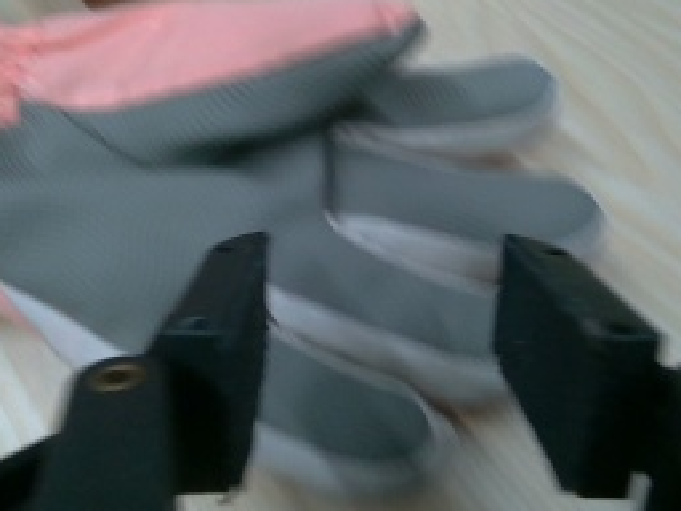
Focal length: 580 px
Query: Please report the distance between the lens and the surface at 57,25. (Unit: cm)
Result: ~14.4 centimetres
Query: Less than 7.7 centimetres from the camera: is that where the surface at 123,259 is?
Result: no
Query: What's the distance to the surface at 214,113 from the camera position? (Unit: cm)
Result: ~12.9 centimetres
Query: What's the spatial distance between the surface at 214,113 and the surface at 121,328? (Unit: cm)
Result: ~5.2 centimetres
